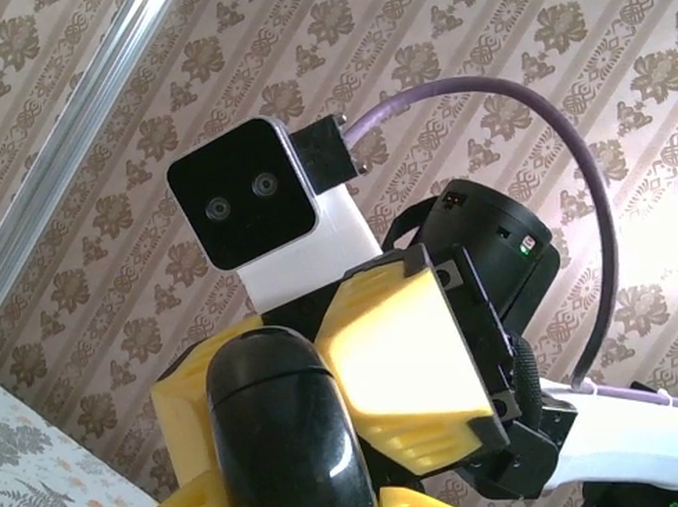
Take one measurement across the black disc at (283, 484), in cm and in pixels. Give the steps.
Physical size ~ 2.0 cm
Edge pixels: (228, 503), (364, 457)
Size in the image = sqrt((364 - 228)**2 + (503 - 457)**2) = 144 px
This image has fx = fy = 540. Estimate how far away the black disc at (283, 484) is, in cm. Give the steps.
Depth = focal length * physical size / size in the image = 540 * 2.0 / 144 = 7.5 cm
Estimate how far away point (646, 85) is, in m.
0.701
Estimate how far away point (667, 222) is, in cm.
69.6
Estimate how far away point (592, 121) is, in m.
0.711
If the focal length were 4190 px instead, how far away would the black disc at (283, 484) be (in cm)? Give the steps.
Depth = focal length * physical size / size in the image = 4190 * 2.0 / 144 = 58.2 cm
